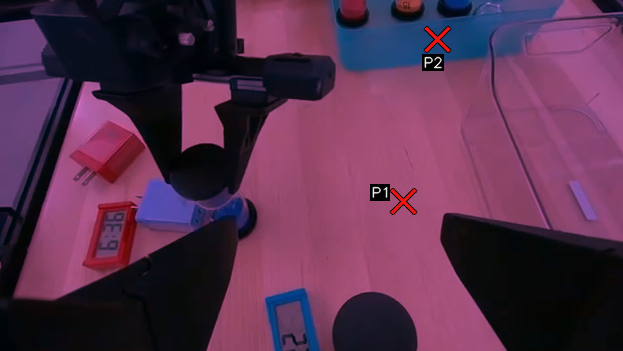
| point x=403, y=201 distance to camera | 325 mm. |
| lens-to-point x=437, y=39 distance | 383 mm. |
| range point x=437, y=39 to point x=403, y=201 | 202 mm. |
